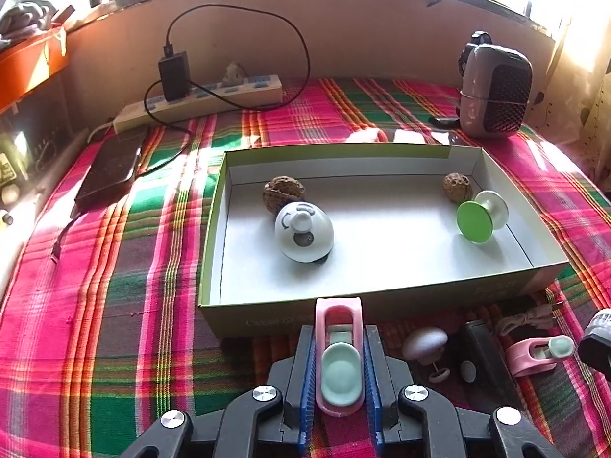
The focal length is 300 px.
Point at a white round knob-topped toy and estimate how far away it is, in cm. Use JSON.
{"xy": [303, 227], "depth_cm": 19.1}
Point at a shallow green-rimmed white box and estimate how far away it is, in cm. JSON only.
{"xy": [401, 253], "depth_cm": 21.1}
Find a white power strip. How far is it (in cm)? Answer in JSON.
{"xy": [262, 89], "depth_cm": 35.8}
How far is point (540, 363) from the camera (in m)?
0.14
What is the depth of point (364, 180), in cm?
26.1
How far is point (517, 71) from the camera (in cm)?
28.0
